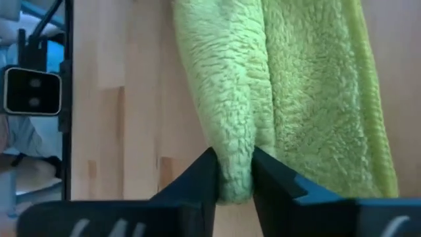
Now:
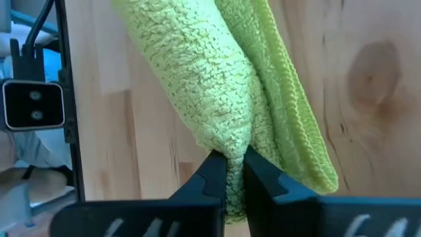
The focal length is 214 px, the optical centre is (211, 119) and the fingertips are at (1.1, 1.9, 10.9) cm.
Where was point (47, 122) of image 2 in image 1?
[43, 110]
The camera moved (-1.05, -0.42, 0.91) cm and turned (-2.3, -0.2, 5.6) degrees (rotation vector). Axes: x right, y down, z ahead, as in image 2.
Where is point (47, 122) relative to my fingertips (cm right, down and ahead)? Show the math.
In image 1: (43, 110)
Lens distortion: small
Corrected for the turn = (43, 110) rotated by (2.3, 0.2, -5.6) degrees = (44, 118)
Parallax in y = 118 - 122 = -4 px, too small to triangulate
Depth by eye: about 20.2 cm
Right of the camera = (x - centre x) * depth / focal length = (47 - 211) * 20.2 / 214 = -15.5 cm
Down from the camera = (y - centre y) * depth / focal length = (122 - 119) * 20.2 / 214 = 0.3 cm
Offset = (right, down, depth) - fingertips = (-15.5, 0.3, 20.2) - (1.1, 1.9, 10.9) = (-16.6, -1.6, 9.3) cm
Between the fingers? no
